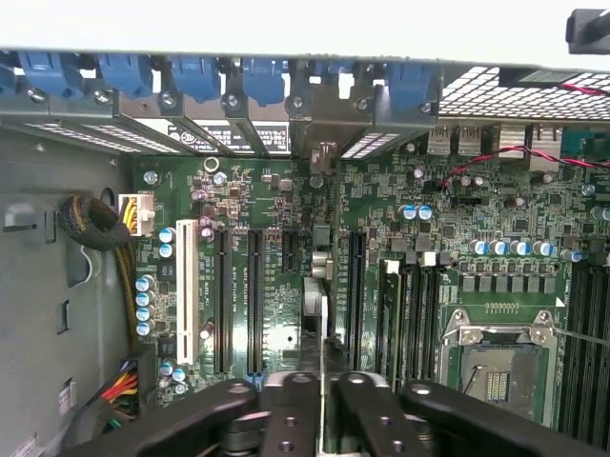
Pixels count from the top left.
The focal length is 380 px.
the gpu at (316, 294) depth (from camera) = 16.9 cm.
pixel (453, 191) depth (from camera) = 23.0 cm.
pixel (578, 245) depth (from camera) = 23.6 cm.
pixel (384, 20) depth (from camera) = 7.7 cm.
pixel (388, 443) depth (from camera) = 7.5 cm.
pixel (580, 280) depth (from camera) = 23.5 cm.
